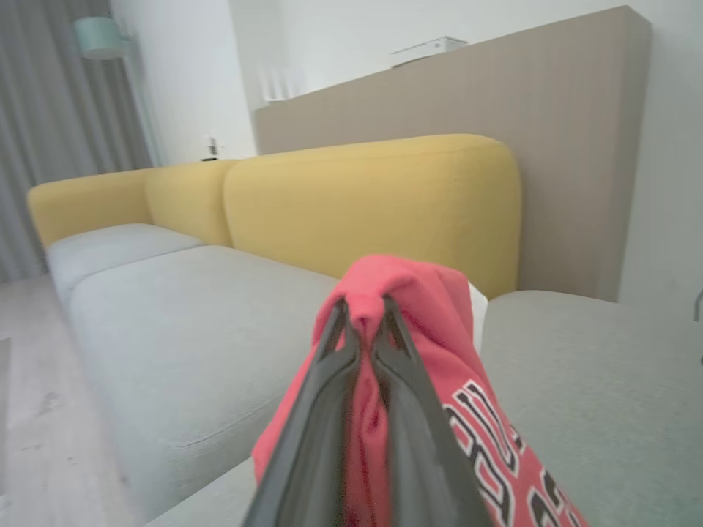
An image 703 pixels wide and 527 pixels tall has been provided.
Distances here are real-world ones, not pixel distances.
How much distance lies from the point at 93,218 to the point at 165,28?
125.6 centimetres

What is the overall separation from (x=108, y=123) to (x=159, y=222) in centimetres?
136.4

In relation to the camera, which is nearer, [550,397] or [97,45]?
[550,397]

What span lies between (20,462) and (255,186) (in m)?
1.04

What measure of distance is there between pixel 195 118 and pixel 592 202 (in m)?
2.25

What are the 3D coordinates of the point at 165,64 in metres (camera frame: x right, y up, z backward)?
(-1.212, 1.299, -2.391)

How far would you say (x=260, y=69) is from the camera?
1.75 metres

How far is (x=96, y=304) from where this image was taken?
989 millimetres

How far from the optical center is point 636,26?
69.5cm

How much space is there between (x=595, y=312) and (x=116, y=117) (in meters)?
3.67

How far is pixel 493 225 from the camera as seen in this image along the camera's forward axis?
785 mm

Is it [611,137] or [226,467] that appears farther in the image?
[611,137]

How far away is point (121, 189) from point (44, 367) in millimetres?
1334

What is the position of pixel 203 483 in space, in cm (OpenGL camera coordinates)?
(-19.5, -29.1, -46.0)

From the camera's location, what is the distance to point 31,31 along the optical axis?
8.555 feet

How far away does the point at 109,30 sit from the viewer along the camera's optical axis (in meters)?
2.46

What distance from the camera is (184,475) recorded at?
45.9 centimetres

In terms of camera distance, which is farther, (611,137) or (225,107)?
(225,107)

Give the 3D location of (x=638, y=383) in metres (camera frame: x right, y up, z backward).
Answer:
(0.346, -0.144, -0.401)

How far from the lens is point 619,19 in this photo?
2.170ft

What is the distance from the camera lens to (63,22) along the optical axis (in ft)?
8.92

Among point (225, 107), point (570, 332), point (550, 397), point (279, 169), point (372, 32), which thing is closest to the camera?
point (550, 397)

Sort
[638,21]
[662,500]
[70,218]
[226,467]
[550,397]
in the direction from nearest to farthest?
1. [662,500]
2. [550,397]
3. [226,467]
4. [638,21]
5. [70,218]
